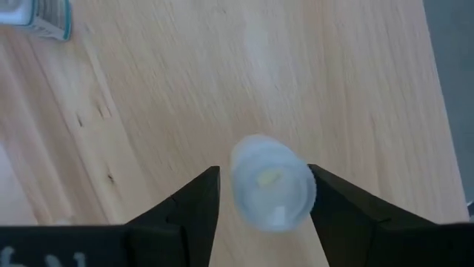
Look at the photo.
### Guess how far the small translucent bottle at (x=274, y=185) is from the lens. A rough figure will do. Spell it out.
Ten centimetres.

